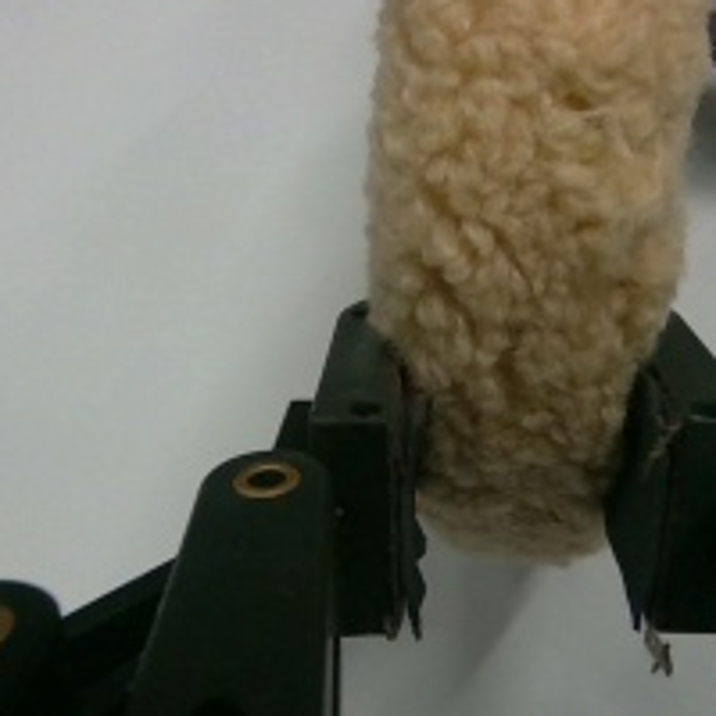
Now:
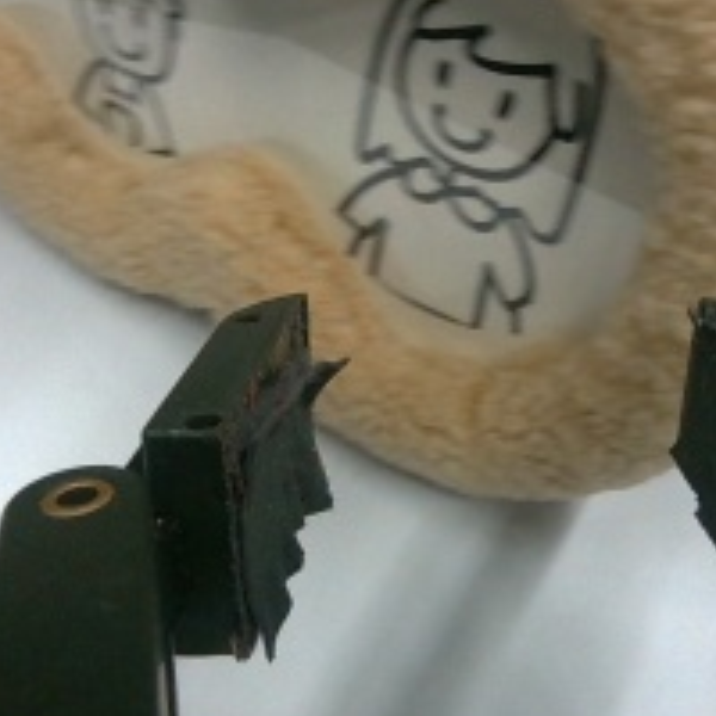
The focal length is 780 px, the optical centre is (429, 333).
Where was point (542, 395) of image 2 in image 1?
moved
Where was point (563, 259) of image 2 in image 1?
moved
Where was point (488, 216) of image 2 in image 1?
moved
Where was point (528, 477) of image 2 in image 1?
moved
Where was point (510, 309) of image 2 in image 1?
moved
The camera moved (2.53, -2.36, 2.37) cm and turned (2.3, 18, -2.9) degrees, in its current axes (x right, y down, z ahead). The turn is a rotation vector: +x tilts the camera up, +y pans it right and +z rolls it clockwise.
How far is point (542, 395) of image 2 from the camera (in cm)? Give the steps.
In image 1: it moved, so can't triangulate
Depth by eye ≈ 14.2 cm
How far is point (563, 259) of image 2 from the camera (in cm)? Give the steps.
In image 1: it moved, so can't triangulate
Depth by eye ≈ 13.8 cm
